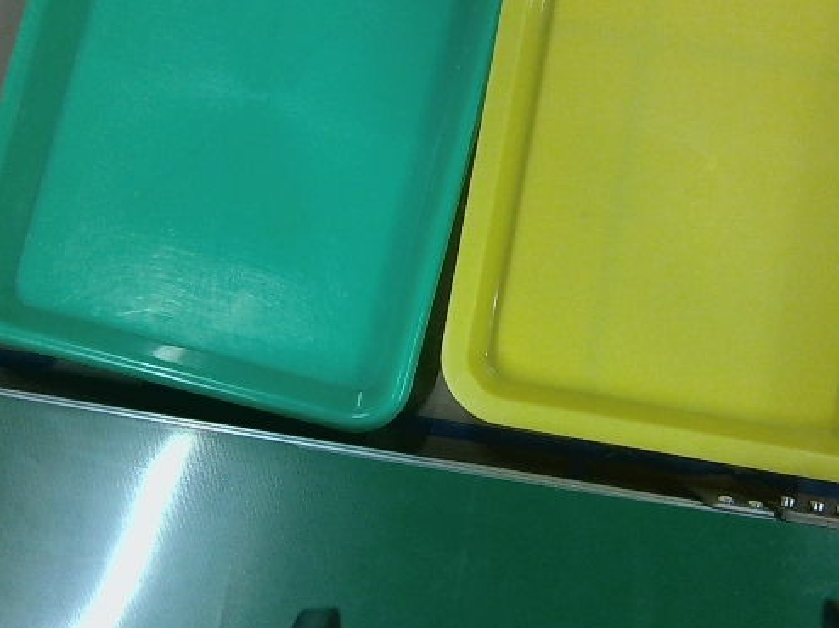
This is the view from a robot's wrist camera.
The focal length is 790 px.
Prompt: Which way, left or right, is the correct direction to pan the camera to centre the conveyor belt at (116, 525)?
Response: left

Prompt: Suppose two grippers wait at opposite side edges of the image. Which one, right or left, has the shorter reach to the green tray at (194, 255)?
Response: left

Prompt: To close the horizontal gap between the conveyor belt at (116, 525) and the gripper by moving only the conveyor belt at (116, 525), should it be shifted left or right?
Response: right

